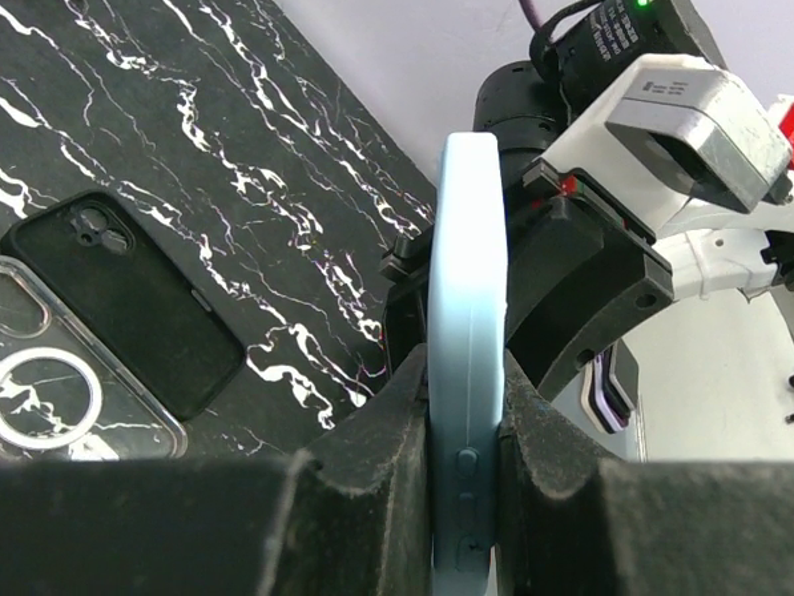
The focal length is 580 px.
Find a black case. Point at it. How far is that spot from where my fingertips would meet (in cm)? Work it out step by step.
Where the fingertips would meet: at (461, 350), depth: about 14.9 cm
Black case: at (127, 290), depth: about 36.4 cm
Ahead = object depth - fingertip depth = 36.4 - 14.9 = 21.5 cm
Right of the fingertips: about -21.7 cm
Down from the fingertips: about -1.2 cm
Straight-line distance = sqrt(ahead^2 + right^2 + down^2) = sqrt(21.5^2 + (-21.7)^2 + (-1.2)^2) = 30.6 cm
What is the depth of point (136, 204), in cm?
39.6
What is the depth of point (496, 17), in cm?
64.4
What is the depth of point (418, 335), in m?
0.236
